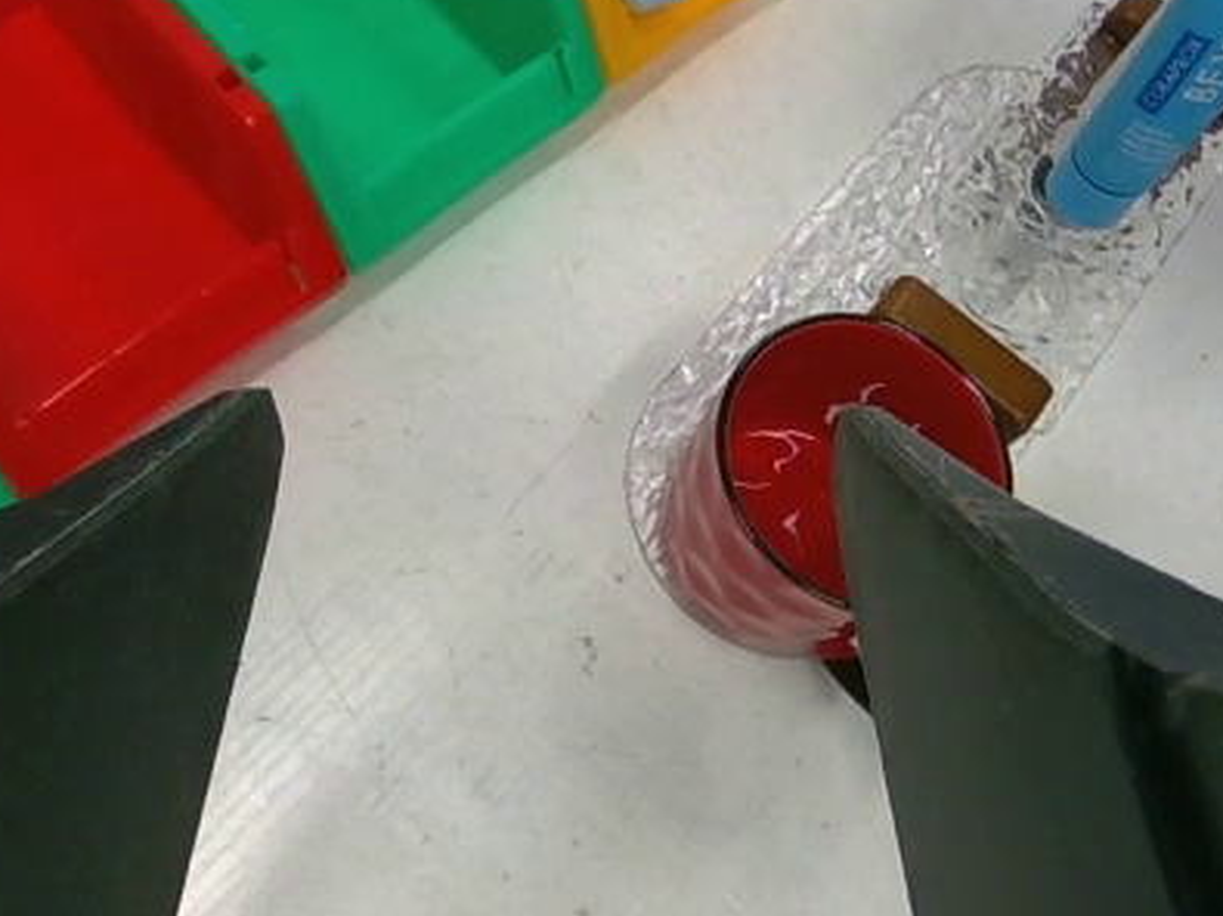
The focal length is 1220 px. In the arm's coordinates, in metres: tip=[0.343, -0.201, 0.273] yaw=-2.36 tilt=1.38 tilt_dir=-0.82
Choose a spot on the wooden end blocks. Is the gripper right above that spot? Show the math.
Wooden end blocks: at (970, 351)
Spot straight below the gripper: (422, 727)
Offset right in the picture ≈ 0.152 m
Offset up in the picture ≈ 0.105 m
Picture right, in the arm's axes = (cos(yaw), sin(yaw)) = (cos(-2.36), sin(-2.36)) = (-0.710, -0.704)
Picture up, in the arm's axes = (-sin(yaw), cos(yaw)) = (0.704, -0.710)
Move = offset right × picture right + offset up × picture up = 0.152 × (-0.710, -0.704) + 0.105 × (0.704, -0.710) = (-0.034, -0.182) m
Target = tip + move = (0.343, -0.201) + (-0.034, -0.182) = (0.309, -0.383) m
Length of the move = √((-0.034)² + (-0.182)²) = 0.185 m
Lined up (within 0.02 m)? 0.185 ≥ 0.02, so no
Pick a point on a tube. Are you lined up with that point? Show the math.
Tube: at (1184, 88)
Spot straight below the gripper: (422, 727)
Offset right in the picture ≈ 0.199 m
Offset up in the picture ≈ 0.166 m
Picture right, in the arm's axes = (cos(yaw), sin(yaw)) = (cos(-2.36), sin(-2.36)) = (-0.710, -0.704)
Picture up, in the arm's axes = (-sin(yaw), cos(yaw)) = (0.704, -0.710)
Move = offset right × picture right + offset up × picture up = 0.199 × (-0.710, -0.704) + 0.166 × (0.704, -0.710) = (-0.024, -0.258) m
Target = tip + move = (0.343, -0.201) + (-0.024, -0.258) = (0.319, -0.459) m
Length of the move = √((-0.024)² + (-0.258)²) = 0.259 m
Lined up (within 0.02 m)? 0.259 ≥ 0.02, so no
